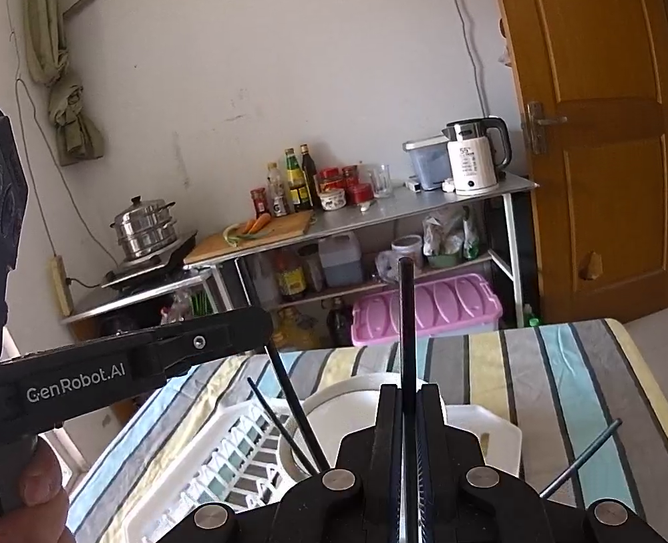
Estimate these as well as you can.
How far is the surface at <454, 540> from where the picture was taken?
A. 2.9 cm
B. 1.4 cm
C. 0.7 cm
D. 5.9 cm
D
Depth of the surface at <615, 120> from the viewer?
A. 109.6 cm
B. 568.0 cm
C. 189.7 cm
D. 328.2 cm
A
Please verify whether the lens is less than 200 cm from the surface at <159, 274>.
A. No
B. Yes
B
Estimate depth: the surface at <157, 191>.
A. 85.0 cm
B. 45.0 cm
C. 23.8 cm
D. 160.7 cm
D
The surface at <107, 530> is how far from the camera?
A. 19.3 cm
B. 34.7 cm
B
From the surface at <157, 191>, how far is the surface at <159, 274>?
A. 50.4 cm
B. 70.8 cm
A
